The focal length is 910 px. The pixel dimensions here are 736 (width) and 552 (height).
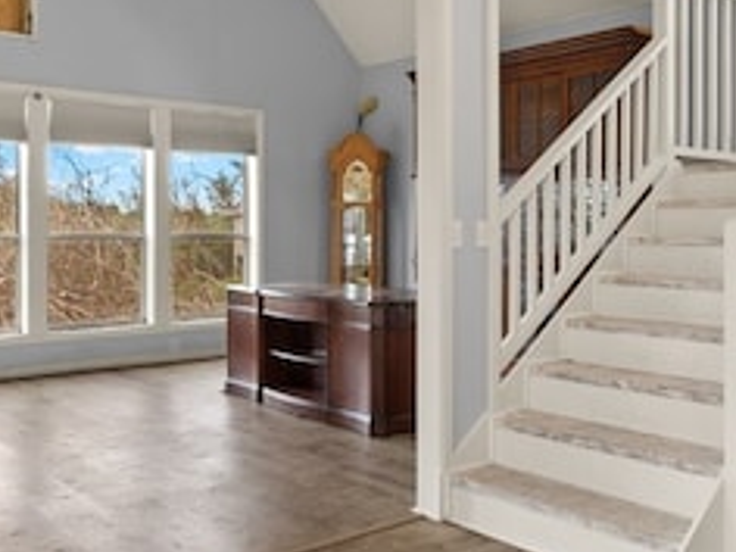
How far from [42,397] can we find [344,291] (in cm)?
227

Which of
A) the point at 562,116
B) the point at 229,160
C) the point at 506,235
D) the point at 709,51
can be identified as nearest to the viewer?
the point at 506,235

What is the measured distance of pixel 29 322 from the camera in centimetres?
717

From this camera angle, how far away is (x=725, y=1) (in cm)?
525

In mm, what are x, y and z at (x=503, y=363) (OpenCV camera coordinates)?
(599, 380, 4014)

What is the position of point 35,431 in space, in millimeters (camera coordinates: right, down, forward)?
(-1872, 875, 5247)

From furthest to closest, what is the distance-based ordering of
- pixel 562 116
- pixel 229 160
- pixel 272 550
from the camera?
pixel 229 160
pixel 562 116
pixel 272 550

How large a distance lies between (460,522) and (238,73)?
568 centimetres

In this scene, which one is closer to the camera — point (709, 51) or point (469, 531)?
point (469, 531)

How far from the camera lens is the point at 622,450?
3301mm

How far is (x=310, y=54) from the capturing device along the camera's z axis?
28.9 feet

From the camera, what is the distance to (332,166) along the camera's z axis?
8.88m

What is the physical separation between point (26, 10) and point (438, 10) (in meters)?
4.59

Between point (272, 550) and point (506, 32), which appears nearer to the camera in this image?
point (272, 550)

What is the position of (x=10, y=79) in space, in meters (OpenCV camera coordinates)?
(-2.71, -1.50, 6.98)

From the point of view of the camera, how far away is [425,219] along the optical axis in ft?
12.0

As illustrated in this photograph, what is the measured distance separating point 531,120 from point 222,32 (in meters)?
2.96

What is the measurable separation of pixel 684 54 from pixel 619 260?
137 cm

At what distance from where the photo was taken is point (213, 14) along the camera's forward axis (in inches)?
318

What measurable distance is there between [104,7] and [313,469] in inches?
185

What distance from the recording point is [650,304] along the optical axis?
4.13m

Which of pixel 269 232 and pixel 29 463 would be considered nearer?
pixel 29 463

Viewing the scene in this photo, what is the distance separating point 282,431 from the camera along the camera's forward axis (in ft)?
17.1
